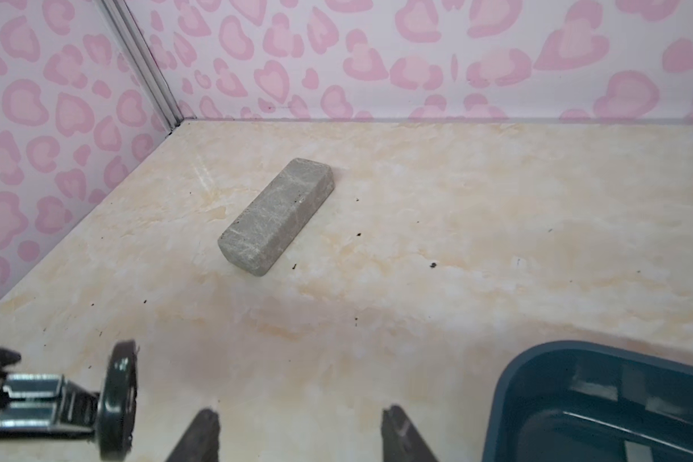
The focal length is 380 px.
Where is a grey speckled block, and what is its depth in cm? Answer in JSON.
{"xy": [267, 225], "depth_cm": 44.3}
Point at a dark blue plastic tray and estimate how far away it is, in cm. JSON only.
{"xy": [581, 395], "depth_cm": 24.8}
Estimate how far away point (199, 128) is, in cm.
76.5
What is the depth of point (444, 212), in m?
0.422
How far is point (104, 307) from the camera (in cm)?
48.2
